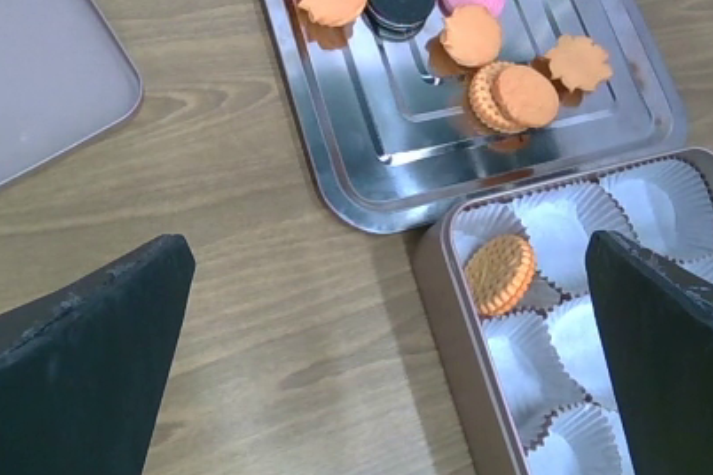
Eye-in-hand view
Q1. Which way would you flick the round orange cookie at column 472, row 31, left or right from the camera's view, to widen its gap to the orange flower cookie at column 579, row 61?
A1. left

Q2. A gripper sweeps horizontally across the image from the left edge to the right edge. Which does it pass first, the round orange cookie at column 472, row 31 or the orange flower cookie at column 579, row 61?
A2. the round orange cookie

